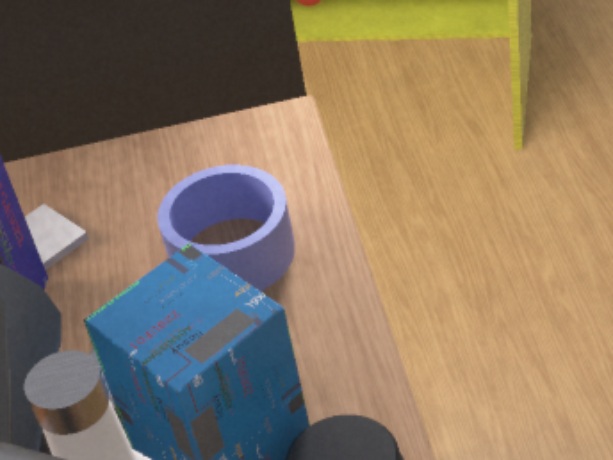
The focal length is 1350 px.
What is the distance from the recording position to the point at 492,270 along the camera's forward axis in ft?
6.831

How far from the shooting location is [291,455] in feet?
2.430

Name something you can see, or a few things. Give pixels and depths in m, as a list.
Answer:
- box (204,378): 0.683 m

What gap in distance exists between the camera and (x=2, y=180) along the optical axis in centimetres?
95.7

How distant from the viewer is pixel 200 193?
1033mm

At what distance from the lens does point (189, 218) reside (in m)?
1.038

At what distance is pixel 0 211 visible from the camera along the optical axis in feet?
3.124

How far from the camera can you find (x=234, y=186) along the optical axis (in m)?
1.035
